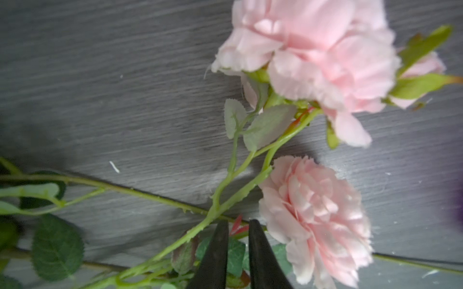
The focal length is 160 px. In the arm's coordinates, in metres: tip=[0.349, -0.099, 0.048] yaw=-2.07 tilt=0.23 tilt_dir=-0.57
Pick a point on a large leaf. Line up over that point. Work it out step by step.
Large leaf: pixel (57, 242)
Going straight down, the gripper lands at: (235, 193)
Offset right in the picture: about -0.139 m
Offset up in the picture: about -0.030 m
Picture right, in the arm's axes = (cos(yaw), sin(yaw)) = (cos(-2.07), sin(-2.07)) = (-0.479, -0.878)
Picture up, in the arm's axes = (-sin(yaw), cos(yaw)) = (0.878, -0.479)
Move = offset right * picture right + offset up * picture up = -0.139 * (-0.479, -0.878) + (-0.030) * (0.878, -0.479) = (0.040, 0.136) m
New position = tip + move = (0.349, -0.099) + (0.040, 0.136) = (0.389, 0.037) m
Length of the move = sqrt(0.040^2 + 0.136^2) = 0.142 m
Already lined up (within 0.02 m)? 0.142 >= 0.02, so no
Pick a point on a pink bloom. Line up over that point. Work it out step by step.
Pink bloom: pixel (311, 208)
Going straight down, the gripper lands at: (235, 193)
Offset right in the picture: about 0.040 m
Offset up in the picture: about 0.017 m, after correcting for the viewing angle (in raw pixels, the point is below the landing spot)
Picture right, in the arm's axes = (cos(yaw), sin(yaw)) = (cos(-2.07), sin(-2.07)) = (-0.479, -0.878)
Picture up, in the arm's axes = (-sin(yaw), cos(yaw)) = (0.878, -0.479)
Move = offset right * picture right + offset up * picture up = 0.040 * (-0.479, -0.878) + 0.017 * (0.878, -0.479) = (-0.004, -0.043) m
New position = tip + move = (0.349, -0.099) + (-0.004, -0.043) = (0.345, -0.142) m
Length of the move = sqrt((-0.004)^2 + (-0.043)^2) = 0.043 m
Already lined up (within 0.02 m)? 0.043 >= 0.02, so no
